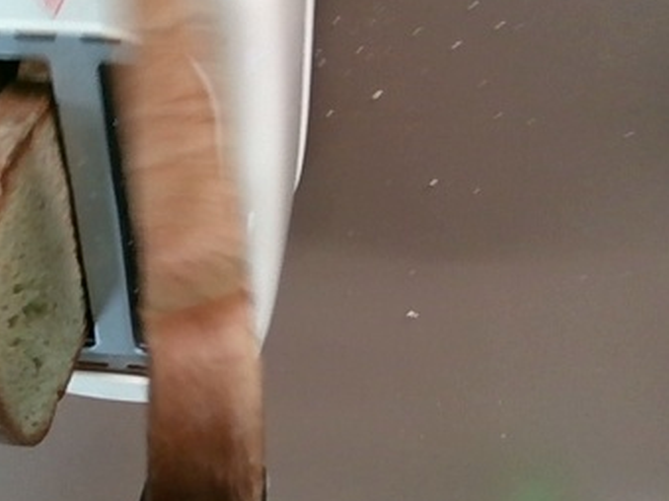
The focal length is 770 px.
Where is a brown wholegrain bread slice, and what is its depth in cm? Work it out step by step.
Position in the image: (194, 330)
Endpoints: (137, 235), (245, 227)
Size in pixels = √((245 − 137)² + (235 − 227)²) = 108 px
Actual size ≈ 1.9 cm
Depth = focal length × actual size ÷ size in pixels = 770 × 1.9 ÷ 108 = 13.5 cm
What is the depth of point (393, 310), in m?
0.496
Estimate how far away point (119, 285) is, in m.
0.300
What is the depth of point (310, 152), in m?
0.435
